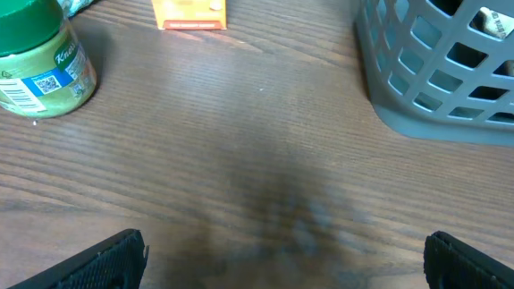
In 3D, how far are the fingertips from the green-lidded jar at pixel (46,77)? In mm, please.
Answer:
Roughly 200 mm
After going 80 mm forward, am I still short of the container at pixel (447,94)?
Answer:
Yes
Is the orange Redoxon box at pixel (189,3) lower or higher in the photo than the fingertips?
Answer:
Higher
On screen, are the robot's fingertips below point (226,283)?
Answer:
No
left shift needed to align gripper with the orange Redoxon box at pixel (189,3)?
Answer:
Yes
